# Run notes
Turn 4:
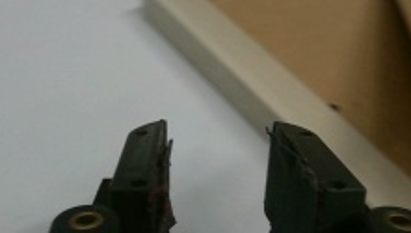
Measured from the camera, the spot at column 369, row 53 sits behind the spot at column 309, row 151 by 13.0 centimeters.
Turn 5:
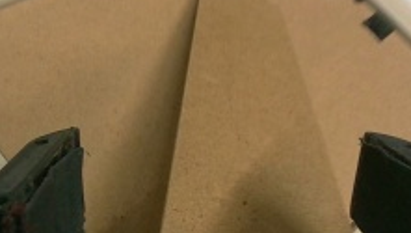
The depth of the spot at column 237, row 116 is 12.6 centimeters.
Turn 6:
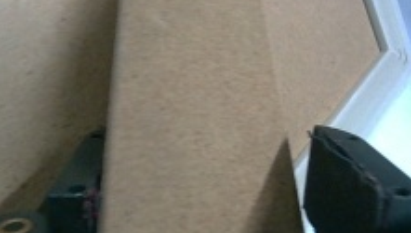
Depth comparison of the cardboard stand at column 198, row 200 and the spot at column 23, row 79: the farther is the spot at column 23, row 79.
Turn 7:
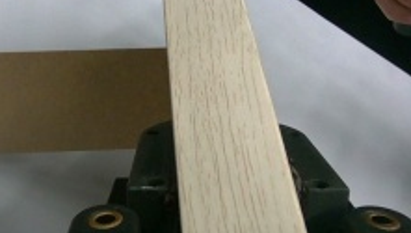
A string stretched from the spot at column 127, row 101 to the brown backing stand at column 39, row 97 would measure 5.1 centimeters.
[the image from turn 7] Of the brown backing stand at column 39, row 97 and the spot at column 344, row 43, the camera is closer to the brown backing stand at column 39, row 97.
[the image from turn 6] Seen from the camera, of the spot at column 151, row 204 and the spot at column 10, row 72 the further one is the spot at column 10, row 72.
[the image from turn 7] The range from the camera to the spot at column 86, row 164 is 27.2 centimeters.
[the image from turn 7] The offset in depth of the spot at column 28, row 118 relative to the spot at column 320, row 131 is -16.0 centimeters.
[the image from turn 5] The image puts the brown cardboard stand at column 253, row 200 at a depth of 9.8 centimeters.
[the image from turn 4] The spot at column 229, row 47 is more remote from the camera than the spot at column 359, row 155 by 2.9 centimeters.
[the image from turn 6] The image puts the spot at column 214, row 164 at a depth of 8.3 centimeters.
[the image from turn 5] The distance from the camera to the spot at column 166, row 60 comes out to 17.0 centimeters.
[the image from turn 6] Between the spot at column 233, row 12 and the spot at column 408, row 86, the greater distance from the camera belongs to the spot at column 408, row 86.
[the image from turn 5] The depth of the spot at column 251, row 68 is 15.9 centimeters.
